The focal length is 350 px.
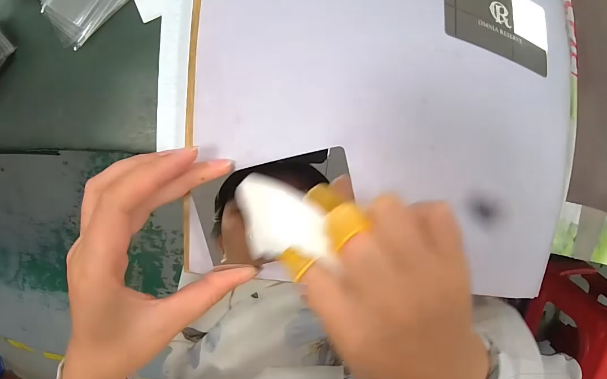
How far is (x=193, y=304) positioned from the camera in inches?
6.70

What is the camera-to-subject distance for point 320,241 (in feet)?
0.52

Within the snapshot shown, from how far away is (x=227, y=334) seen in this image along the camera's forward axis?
1.012 feet

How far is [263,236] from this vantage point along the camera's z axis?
170 millimetres

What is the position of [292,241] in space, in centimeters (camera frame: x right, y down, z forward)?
(-0.5, 2.4, 16.3)

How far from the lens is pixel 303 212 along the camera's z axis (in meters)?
0.17

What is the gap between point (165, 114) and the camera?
0.19m

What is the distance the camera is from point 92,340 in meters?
0.14

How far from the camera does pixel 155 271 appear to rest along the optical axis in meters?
0.26

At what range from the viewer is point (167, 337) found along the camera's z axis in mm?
165
